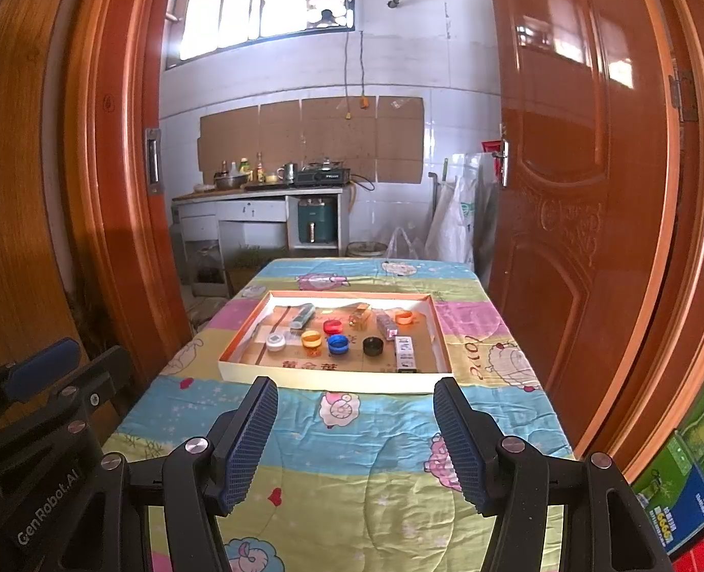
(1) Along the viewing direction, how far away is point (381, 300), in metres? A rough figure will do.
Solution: 0.56 metres
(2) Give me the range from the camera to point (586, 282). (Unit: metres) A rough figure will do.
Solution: 0.57 metres
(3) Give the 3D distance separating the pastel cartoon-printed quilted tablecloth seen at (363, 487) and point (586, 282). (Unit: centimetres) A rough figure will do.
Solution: 65 centimetres
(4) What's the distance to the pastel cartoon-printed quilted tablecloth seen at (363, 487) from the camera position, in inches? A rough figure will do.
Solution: 10 inches
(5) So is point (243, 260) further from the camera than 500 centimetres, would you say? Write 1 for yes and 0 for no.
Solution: 0
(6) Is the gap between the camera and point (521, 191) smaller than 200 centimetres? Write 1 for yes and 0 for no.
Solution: 1
